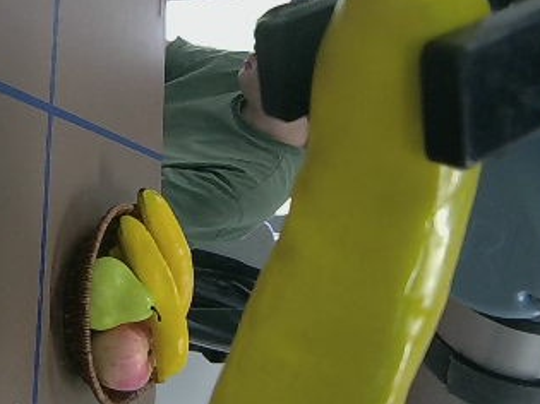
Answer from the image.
A gripper closing on the green pear at pixel column 124, row 300 needs an opening of about 6.2 centimetres.
The banana at pixel column 153, row 207 lies at roughly 94.0 centimetres from the camera.
